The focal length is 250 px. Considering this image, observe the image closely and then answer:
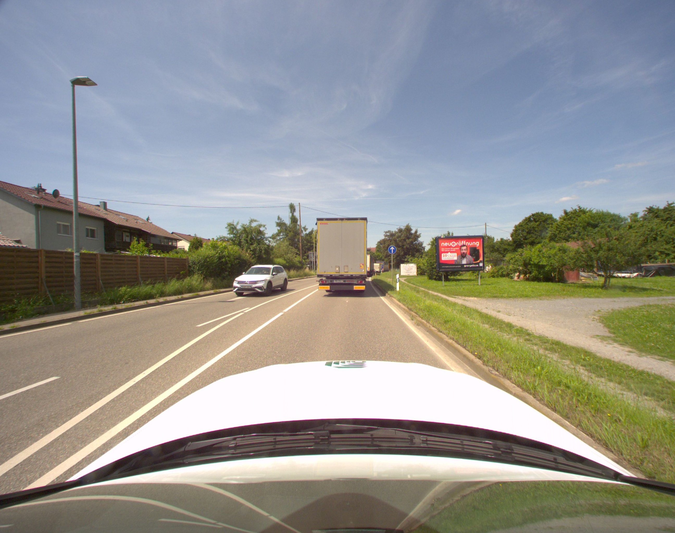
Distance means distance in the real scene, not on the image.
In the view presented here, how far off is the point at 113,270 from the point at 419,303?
1265 centimetres

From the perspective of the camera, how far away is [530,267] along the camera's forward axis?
2181 cm

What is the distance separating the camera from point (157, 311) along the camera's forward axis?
8.89 metres

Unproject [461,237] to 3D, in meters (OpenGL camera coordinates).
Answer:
(9.68, 2.22, -20.48)

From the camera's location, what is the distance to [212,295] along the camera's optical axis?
13.7 m

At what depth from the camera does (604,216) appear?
136 feet

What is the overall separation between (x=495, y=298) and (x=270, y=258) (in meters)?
22.2

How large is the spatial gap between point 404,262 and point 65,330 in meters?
41.4

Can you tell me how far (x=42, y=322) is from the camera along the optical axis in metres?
6.69

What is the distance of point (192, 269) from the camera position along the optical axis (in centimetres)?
1589

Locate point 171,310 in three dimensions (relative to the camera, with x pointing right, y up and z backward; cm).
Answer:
(-606, -160, -896)

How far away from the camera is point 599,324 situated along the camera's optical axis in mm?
7728

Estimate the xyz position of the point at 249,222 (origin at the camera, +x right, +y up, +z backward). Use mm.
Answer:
(-9671, 4362, -26406)

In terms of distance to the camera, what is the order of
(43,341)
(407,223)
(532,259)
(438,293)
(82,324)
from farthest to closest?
1. (407,223)
2. (532,259)
3. (438,293)
4. (82,324)
5. (43,341)

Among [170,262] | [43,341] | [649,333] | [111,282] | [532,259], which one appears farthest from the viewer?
[532,259]

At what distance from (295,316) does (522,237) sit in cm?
6235

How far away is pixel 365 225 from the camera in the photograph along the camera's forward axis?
1274 centimetres

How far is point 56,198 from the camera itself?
26.9 m

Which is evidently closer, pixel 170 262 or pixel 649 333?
pixel 649 333

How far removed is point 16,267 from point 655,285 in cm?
3503

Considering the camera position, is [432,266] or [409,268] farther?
[409,268]

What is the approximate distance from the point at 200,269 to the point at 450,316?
15234 mm
